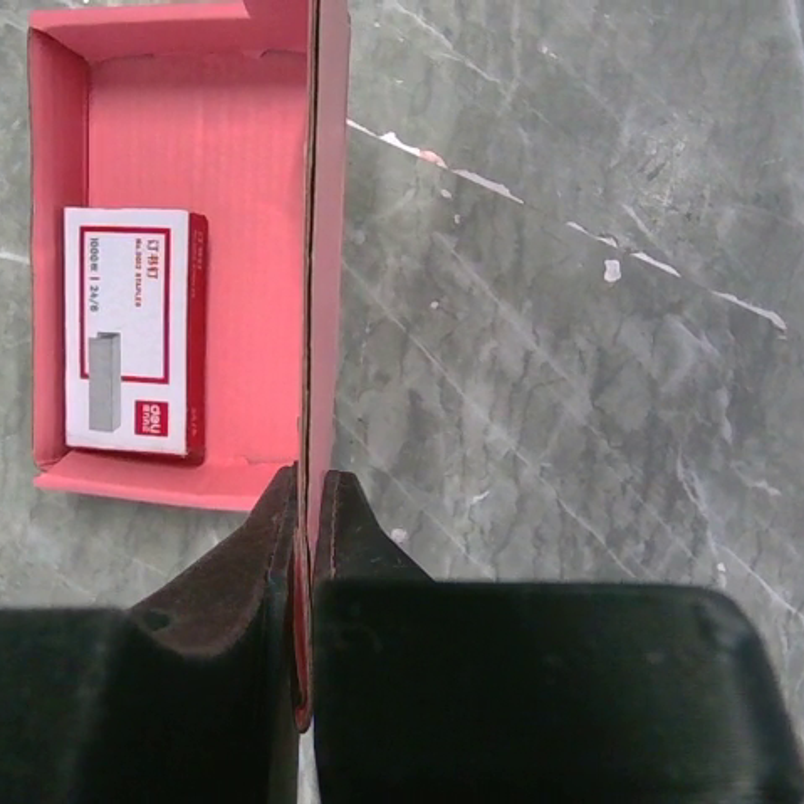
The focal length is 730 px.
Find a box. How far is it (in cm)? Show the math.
Pixel: (135, 250)
Opposite edges: (131, 454), (135, 211)
Span in the image = √((135 − 131)² + (454 − 211)²) = 243 px
True span ≈ 6.8 cm
Depth = focal length × true span ÷ span in the image = 730 × 6.8 ÷ 243 = 20.4 cm
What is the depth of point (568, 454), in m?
0.239
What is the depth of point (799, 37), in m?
0.245
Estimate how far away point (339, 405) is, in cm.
23.4
